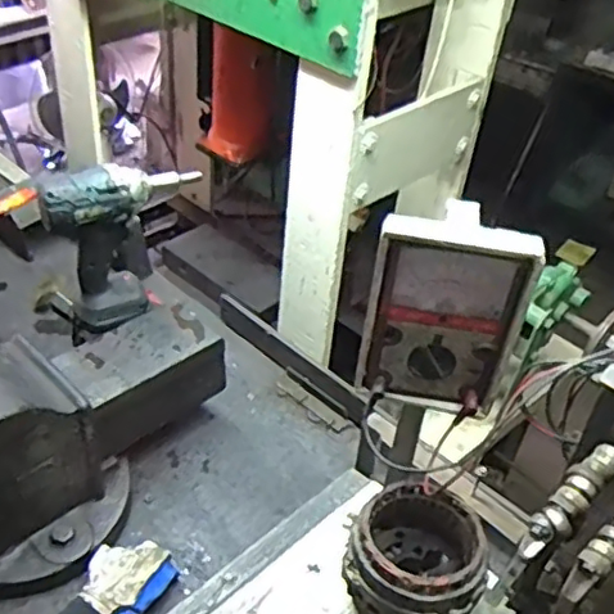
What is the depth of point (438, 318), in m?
0.60
